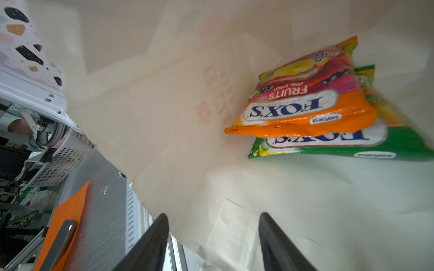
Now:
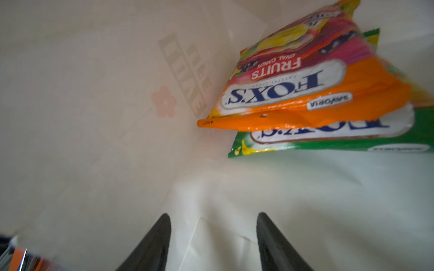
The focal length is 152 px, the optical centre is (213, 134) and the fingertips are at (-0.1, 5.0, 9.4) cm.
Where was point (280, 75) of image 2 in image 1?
[291, 98]
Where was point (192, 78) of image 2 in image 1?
[222, 96]
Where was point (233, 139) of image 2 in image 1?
[252, 144]
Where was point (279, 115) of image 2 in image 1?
[288, 127]
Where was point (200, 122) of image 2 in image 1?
[227, 129]
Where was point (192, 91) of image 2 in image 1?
[221, 106]
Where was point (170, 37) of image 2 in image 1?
[209, 67]
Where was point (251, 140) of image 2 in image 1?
[267, 145]
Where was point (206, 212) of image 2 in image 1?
[230, 195]
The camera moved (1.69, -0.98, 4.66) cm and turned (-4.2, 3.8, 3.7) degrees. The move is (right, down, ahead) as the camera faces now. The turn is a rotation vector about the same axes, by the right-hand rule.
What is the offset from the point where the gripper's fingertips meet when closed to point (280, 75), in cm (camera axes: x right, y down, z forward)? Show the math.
Same point in image 1: (291, 98)
Lens distortion: small
With the camera's turn undone = (291, 98) rotated by (4.2, -3.8, -3.7) degrees = (277, 83)
Disparity in y = 83 - 75 = 8 px, too small to triangulate
Estimated depth ≈ 13.7 cm
Right of the camera ≈ 6.0 cm
Down from the camera ≈ -4.9 cm
From the fingertips = (right, down, depth) - fingertips = (6.0, -4.9, 13.7) - (-0.1, 5.0, 9.4) = (6.1, -9.9, 4.3) cm
Is that point where the fingertips would close? no
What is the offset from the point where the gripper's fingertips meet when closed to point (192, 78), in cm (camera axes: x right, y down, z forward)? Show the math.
Same point in image 1: (222, 96)
Lens distortion: small
With the camera's turn undone = (222, 96) rotated by (4.2, -3.8, -3.7) degrees = (209, 84)
Disparity in x = 209 - 192 = 17 px
Pixels from centre = 209 - 213 = -4 px
Depth = (focal length * move right - pixels from centre * move ahead) / disparity = (152 * 1.69 - (-4) * 4.66) / 17 = (256.88 - (-18.64)) / 17 = 275.52 / 17 = 16.2 cm
Right of the camera ≈ -2.2 cm
Down from the camera ≈ -5.6 cm
From the fingertips = (right, down, depth) - fingertips = (-2.2, -5.6, 16.2) - (-0.1, 5.0, 9.4) = (-2.1, -10.6, 6.8) cm
Is that point where the fingertips would close? no
